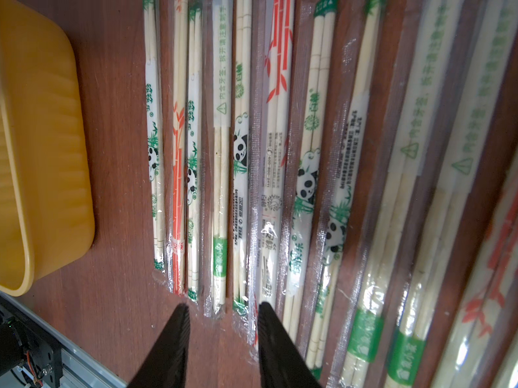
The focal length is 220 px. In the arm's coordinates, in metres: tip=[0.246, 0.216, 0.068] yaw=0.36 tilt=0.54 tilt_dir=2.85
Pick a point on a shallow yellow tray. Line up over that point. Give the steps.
Shallow yellow tray: pixel (12, 147)
Going straight down, the gripper lands at: (265, 267)
Offset right in the picture ≈ -0.166 m
Offset up in the picture ≈ 0.070 m
Picture right, in the arm's axes = (cos(yaw), sin(yaw)) = (cos(0.36), sin(0.36)) = (0.936, 0.352)
Picture up, in the arm's axes = (-sin(yaw), cos(yaw)) = (-0.352, 0.936)
Move = offset right · picture right + offset up · picture up = -0.166 · (0.936, 0.352) + 0.070 · (-0.352, 0.936) = (-0.180, 0.007) m
Goal = tip + move = (0.246, 0.216) + (-0.180, 0.007) = (0.066, 0.223) m
Distance to move = √((-0.180)² + 0.007²) = 0.180 m
Already lined up (within 0.02 m)? 0.180 ≥ 0.02, so no
